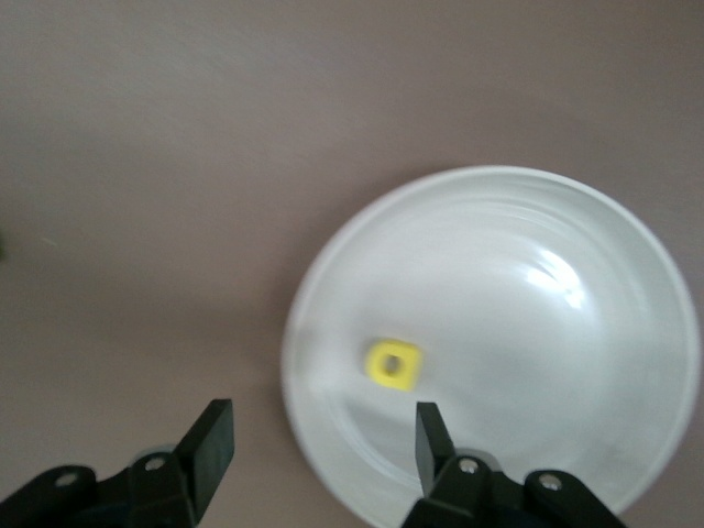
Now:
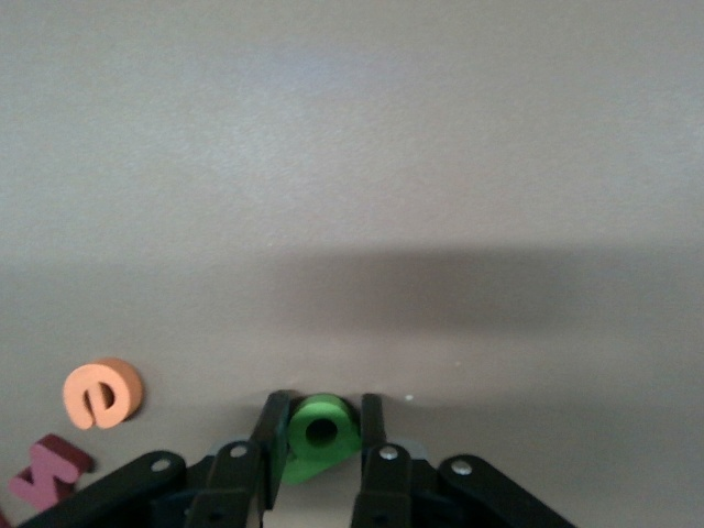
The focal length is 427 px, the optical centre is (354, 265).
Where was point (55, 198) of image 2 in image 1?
out of view
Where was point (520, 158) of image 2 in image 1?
[166, 115]
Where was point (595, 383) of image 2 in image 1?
[167, 278]
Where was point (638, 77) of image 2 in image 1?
[252, 95]
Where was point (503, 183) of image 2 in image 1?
[150, 126]
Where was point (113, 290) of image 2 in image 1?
out of view
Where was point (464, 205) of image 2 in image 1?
[122, 129]
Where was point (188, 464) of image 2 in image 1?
on the gripper
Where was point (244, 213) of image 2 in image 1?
out of view
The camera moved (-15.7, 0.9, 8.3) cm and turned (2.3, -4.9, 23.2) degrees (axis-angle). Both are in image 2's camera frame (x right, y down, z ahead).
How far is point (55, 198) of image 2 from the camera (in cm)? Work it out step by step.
Same point in image 1: out of view, so can't triangulate
Depth ~ 15.6 cm
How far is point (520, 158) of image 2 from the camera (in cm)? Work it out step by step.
Same point in image 1: (166, 115)
Lens distortion: small
Without the rotation = (166, 115) rotated by (-2.3, 4.9, -23.2) degrees = (171, 213)
Parallax in x = 171 - 520 = -349 px
Pixels from centre = 171 - 354 = -183 px
Depth = (focal length * move right - pixels from centre * move ahead) / parallax = (427 * (-15.7) - (-183) * 8.3) / (-349) = (-6703.9 - (-1518.9)) / (-349) = -5185 / (-349) = 14.9 cm
